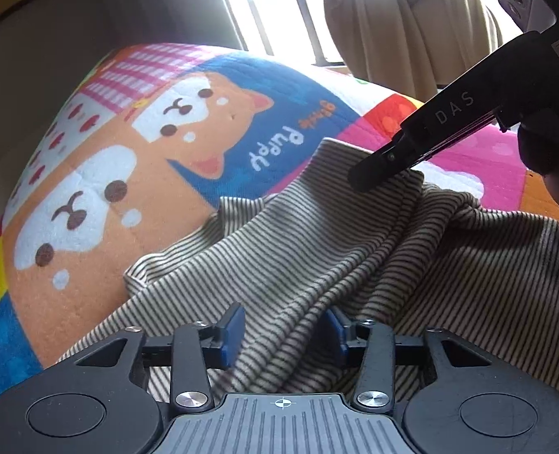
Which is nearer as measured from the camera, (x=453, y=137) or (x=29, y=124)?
(x=453, y=137)

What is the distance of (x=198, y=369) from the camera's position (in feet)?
0.243

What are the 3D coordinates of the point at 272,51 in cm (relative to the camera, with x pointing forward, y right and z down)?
(279.9, -7.9, -179.4)

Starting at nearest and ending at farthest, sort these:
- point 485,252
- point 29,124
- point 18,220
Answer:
point 485,252 < point 18,220 < point 29,124

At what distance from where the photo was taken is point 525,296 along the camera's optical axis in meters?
0.128

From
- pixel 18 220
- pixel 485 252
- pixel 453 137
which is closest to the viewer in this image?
pixel 453 137

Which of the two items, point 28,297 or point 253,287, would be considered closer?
point 253,287

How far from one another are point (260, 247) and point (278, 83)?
0.758 feet

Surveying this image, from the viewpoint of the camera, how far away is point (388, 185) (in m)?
0.178

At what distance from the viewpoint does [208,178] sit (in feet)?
0.854

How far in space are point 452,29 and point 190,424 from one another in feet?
3.406

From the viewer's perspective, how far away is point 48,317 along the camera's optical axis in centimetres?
18.2

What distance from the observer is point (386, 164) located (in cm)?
15.2

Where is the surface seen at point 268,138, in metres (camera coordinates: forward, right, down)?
(0.290, -0.011, -0.085)

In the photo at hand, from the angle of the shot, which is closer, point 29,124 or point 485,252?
point 485,252

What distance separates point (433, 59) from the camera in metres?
0.794

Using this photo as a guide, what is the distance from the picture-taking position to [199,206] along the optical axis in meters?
0.245

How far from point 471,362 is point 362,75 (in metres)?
0.987

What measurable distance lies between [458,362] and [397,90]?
95.2 centimetres

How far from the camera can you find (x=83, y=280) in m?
0.200

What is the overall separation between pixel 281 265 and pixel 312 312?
0.038 meters

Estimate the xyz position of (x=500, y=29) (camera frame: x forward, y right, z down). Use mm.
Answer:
(650, 711, -651)

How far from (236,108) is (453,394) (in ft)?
1.016
